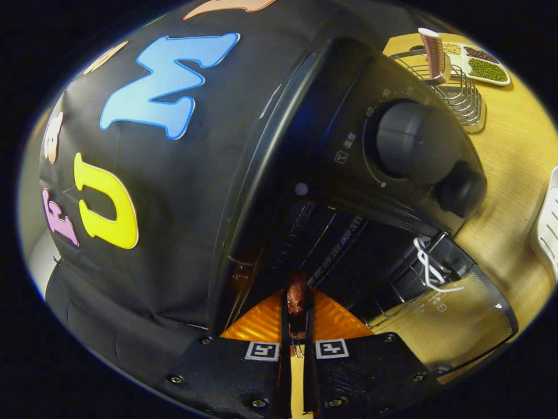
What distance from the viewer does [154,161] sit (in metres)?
0.362

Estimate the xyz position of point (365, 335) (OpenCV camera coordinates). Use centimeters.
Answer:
(4.1, 6.9, 6.3)

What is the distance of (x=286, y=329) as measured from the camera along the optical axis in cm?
7.7

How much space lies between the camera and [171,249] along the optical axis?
1.531ft

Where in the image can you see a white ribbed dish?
(556, 223)

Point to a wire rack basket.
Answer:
(457, 93)

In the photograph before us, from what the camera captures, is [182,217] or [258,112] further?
[182,217]

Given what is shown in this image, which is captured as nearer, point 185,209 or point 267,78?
point 267,78

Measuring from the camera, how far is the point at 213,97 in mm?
311

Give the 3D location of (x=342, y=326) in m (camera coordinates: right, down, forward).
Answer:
(0.031, 0.069, 0.074)

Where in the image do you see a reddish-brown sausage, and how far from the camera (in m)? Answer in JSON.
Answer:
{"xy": [296, 296], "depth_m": 0.104}

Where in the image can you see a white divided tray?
[480, 61]

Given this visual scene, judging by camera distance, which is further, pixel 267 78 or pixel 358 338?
pixel 267 78

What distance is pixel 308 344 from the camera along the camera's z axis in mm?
61

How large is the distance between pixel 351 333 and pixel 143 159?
514mm

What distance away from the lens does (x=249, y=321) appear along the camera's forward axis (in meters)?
0.084

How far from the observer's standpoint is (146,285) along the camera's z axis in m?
0.460

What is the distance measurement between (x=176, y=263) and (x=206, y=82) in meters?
0.551

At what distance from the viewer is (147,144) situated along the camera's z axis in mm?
337

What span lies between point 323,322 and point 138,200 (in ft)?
1.717

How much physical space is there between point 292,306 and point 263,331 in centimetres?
3.0
